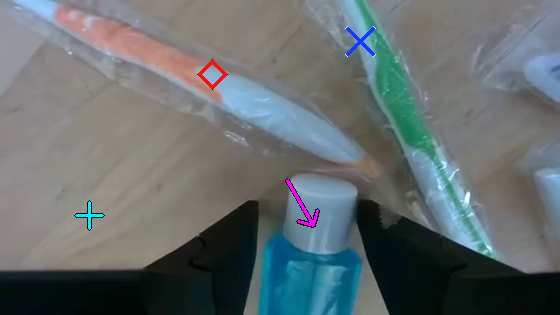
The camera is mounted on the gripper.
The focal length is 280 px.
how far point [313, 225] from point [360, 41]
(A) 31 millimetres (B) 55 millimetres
B

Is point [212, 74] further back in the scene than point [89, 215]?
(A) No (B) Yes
A

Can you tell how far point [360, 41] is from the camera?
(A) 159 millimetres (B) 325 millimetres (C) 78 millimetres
C

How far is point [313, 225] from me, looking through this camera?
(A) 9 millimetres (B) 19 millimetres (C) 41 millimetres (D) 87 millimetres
D

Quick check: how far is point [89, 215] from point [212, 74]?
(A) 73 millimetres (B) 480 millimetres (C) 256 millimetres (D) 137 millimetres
A

